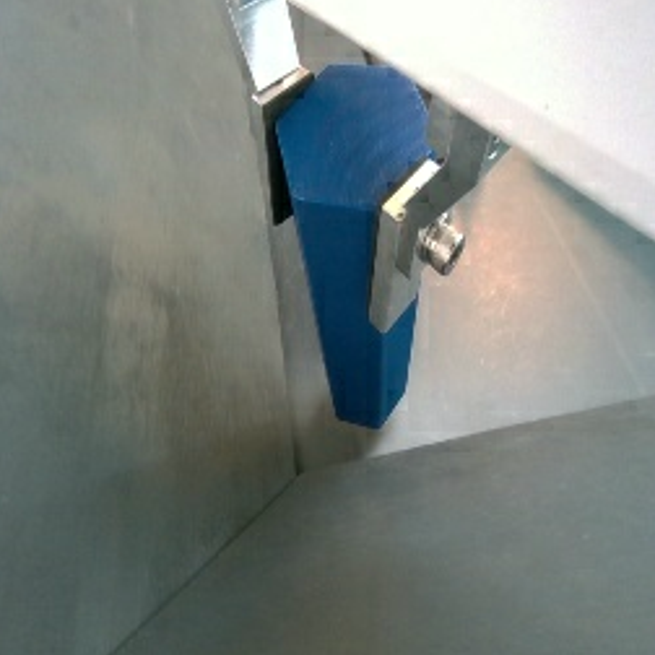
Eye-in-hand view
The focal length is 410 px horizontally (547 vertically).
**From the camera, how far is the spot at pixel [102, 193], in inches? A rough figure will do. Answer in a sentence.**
From the lens, the spot at pixel [102, 193] is about 9 in away.

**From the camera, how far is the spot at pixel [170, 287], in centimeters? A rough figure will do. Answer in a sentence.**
The camera is separated from the spot at pixel [170, 287] by 23 cm.

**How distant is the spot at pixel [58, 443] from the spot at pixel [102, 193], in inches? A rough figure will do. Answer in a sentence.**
Measured in 3D, the distance from the spot at pixel [102, 193] to the spot at pixel [58, 443] is 4 in.

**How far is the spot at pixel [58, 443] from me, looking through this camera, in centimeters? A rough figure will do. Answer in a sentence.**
The camera is separated from the spot at pixel [58, 443] by 16 cm.

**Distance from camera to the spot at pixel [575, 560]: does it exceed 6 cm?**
Yes.

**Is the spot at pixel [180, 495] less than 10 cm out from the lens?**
No.

